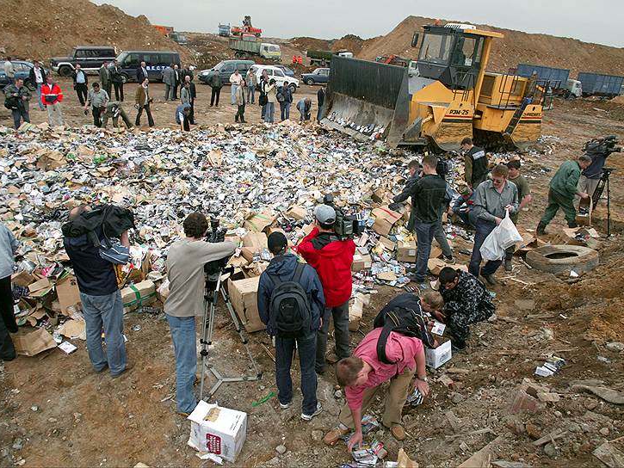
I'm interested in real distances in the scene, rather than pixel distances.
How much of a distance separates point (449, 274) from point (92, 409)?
340cm

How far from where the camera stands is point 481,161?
7.11 metres

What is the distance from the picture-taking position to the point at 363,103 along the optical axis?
11420 mm

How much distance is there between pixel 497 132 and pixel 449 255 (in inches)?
270

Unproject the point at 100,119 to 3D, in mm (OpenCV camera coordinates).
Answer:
(-5954, -3231, 11897)

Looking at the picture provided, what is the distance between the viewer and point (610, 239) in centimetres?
722

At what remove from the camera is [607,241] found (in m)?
7.16

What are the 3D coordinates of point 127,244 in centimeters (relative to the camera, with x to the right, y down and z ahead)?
(-162, 9, 373)

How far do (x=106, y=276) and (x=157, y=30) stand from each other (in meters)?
34.9

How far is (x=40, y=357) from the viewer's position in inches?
167

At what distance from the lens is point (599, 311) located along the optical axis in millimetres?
4442

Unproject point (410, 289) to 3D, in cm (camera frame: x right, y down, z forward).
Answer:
(132, 74, 564)

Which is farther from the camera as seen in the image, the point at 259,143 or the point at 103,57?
the point at 103,57

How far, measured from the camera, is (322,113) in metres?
12.9

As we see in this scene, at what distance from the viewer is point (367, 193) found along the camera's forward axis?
7.86 m

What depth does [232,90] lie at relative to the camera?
16.1 meters

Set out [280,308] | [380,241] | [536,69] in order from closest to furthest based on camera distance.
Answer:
1. [280,308]
2. [380,241]
3. [536,69]

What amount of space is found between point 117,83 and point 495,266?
51.2 feet

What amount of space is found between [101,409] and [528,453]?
3.36 m

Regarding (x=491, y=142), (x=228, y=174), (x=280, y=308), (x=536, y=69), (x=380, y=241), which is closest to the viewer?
(x=280, y=308)

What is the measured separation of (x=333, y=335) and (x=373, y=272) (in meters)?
1.49

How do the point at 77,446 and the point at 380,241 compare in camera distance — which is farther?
the point at 380,241

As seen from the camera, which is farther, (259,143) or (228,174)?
(259,143)
